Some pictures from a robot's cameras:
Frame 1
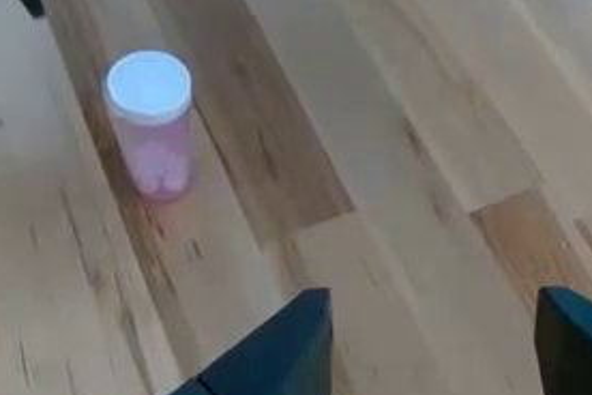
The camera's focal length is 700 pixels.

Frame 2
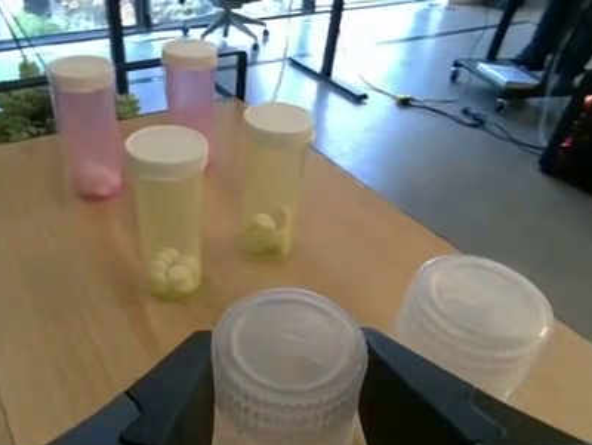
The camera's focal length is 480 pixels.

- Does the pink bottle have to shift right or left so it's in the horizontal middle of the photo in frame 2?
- Right.
